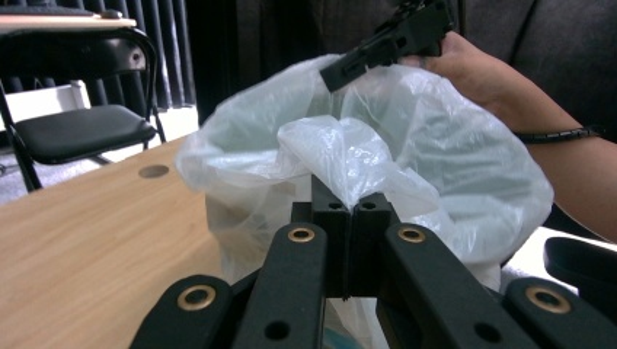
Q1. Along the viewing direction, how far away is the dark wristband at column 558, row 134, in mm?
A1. 304mm

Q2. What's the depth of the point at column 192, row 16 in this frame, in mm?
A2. 1459mm

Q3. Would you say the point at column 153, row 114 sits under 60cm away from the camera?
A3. no

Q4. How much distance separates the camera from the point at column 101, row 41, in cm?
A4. 90cm

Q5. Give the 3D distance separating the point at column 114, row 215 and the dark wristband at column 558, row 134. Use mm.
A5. 534mm

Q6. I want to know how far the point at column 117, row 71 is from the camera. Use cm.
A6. 97cm

